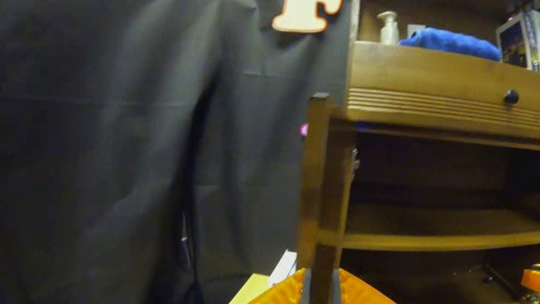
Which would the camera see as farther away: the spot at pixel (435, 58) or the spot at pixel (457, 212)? the spot at pixel (457, 212)
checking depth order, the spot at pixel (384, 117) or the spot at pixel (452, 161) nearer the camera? The spot at pixel (384, 117), I think.
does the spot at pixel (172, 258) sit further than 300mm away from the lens yes
